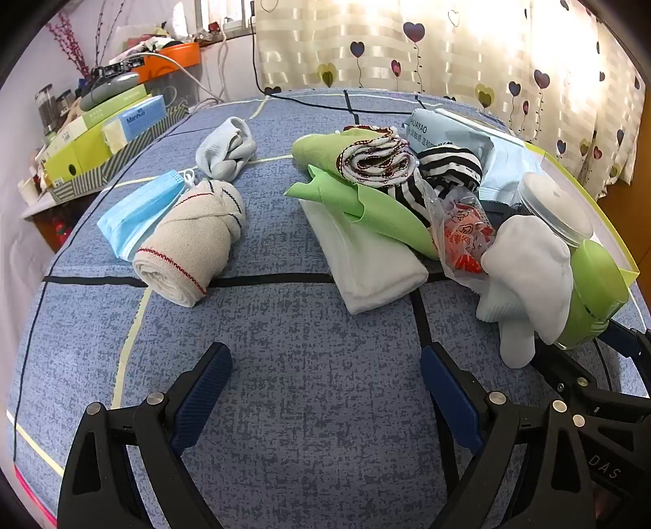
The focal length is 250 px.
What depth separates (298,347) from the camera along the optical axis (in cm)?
11.8

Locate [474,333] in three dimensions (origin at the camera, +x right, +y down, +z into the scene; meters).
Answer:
(0.082, 0.031, 0.118)

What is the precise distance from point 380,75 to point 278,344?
2.191 feet

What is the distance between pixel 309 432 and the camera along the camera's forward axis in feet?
0.30

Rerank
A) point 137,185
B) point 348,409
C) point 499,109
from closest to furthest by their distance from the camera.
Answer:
point 348,409
point 137,185
point 499,109

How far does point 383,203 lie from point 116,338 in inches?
7.12

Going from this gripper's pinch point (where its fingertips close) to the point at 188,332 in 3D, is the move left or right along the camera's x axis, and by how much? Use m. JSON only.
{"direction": "left", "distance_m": 0.075}

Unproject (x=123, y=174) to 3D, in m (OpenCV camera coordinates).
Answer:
(-0.291, -0.147, 0.252)

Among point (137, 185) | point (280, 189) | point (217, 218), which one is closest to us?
point (217, 218)

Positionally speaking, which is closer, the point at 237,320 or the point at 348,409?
the point at 348,409

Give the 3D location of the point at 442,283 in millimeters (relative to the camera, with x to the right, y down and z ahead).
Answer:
(71, 4, 139)

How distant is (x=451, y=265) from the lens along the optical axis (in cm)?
12.5

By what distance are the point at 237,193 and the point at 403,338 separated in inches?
5.17

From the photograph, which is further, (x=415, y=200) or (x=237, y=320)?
(x=415, y=200)

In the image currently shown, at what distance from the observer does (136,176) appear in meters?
0.24

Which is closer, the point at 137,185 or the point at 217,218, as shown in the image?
the point at 217,218

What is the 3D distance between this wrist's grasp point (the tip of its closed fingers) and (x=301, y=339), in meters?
0.02

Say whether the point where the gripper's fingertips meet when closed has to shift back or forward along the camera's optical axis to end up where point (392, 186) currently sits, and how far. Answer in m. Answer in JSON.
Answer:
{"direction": "forward", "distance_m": 0.022}

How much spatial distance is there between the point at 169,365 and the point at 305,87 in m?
0.66

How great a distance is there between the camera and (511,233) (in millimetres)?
102

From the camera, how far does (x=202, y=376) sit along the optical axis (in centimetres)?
8.1

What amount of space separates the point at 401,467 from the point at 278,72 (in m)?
0.71

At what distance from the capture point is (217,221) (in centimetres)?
12.6

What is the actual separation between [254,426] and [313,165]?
6.33 inches

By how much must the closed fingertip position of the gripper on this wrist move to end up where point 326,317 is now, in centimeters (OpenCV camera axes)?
(0.1, -1.4, -0.3)

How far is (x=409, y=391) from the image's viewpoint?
10.3 cm

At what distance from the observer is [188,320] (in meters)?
0.13
